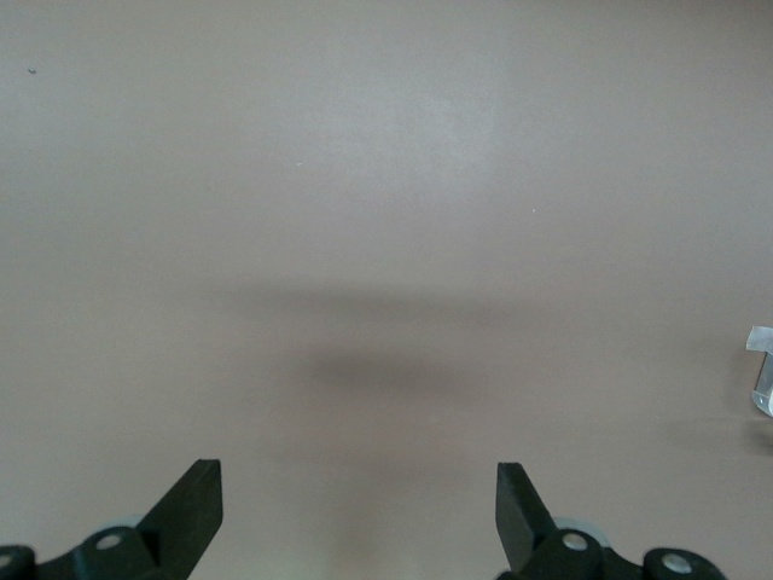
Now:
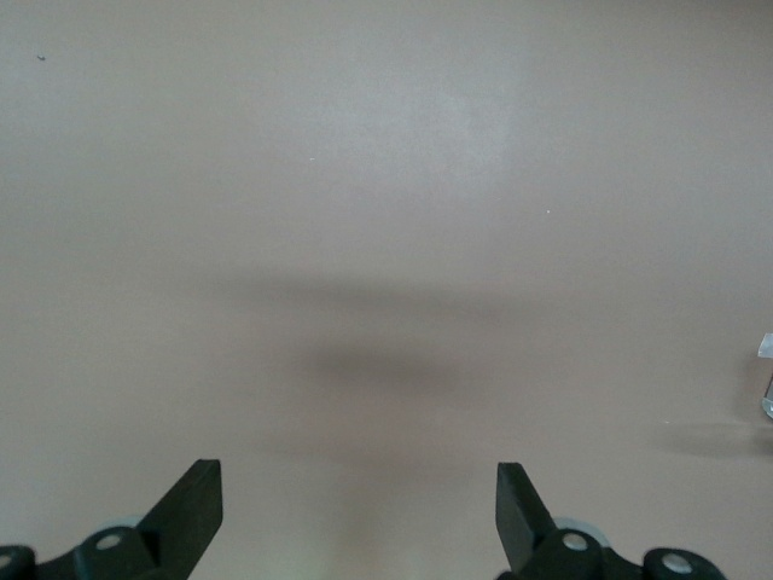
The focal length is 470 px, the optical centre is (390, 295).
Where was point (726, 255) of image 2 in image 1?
[712, 250]
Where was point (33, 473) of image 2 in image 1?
[31, 480]
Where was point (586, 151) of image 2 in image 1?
[569, 150]
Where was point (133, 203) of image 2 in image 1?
[125, 212]
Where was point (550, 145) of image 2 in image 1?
[533, 145]
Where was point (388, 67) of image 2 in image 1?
[372, 72]
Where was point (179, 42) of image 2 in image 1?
[166, 53]
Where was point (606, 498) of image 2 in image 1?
[601, 494]
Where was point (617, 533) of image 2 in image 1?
[613, 529]
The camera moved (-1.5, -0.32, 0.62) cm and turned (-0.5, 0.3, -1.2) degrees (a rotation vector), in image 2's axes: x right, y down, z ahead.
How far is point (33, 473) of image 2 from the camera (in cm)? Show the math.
Same point in image 1: (31, 480)
Lens distortion: small
Without the rotation = (31, 480) rotated by (0.5, -0.3, 1.2) degrees = (25, 468)
Disparity in x = 25 - 33 = -8 px, too small to triangulate
Estimated depth ≈ 62.4 cm
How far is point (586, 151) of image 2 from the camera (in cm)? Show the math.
Same point in image 1: (569, 150)
Lens distortion: small
Without the rotation = (569, 150) rotated by (0.5, -0.3, 1.2) degrees = (570, 150)
Disparity in x = 570 - 586 = -16 px
Pixels from centre = 570 - 390 = 180 px
Depth = (focal length * move right - pixels from centre * move ahead) / disparity = (470 * (-1.5) - 180 * 0.62) / (-16) = (-705 - 111.6) / (-16) = -816.6 / (-16) = 51.0 cm
